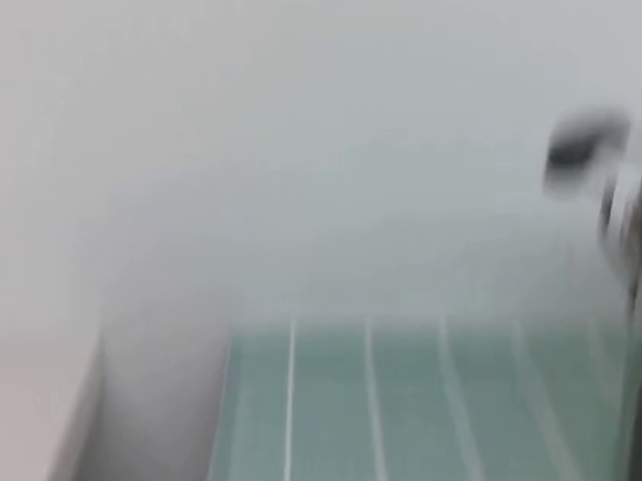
depth of pixel x=562, y=155
[cm]
Answer:
58.7 cm.
Judge whether pixel x=360, y=368 lies more than 35 cm away from the camera.
Answer:
Yep.
What's the range from the camera to pixel x=169, y=290? [cm]
Answer:
62.0 cm.
